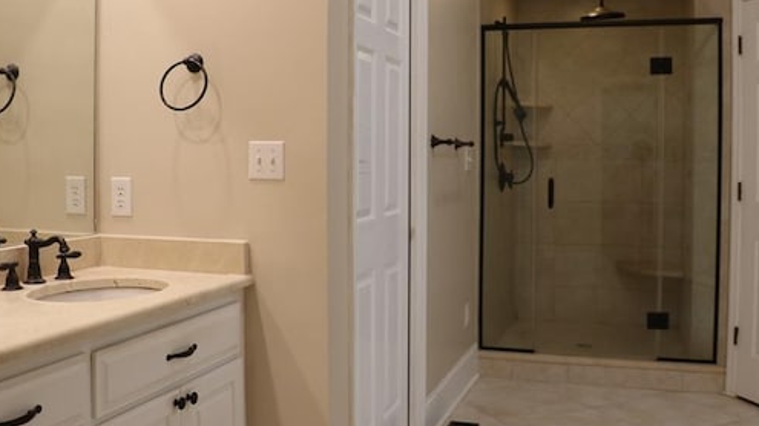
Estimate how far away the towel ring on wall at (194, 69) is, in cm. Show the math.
Endpoints: (186, 56), (186, 111)
Real size ≈ 17.6 cm
Size in the image = 111 − 56 = 55 px
Focal length ≈ 770 px
Distance = focal length × real size ÷ size in the image = 770 × 17.6 ÷ 55 = 246.4 cm
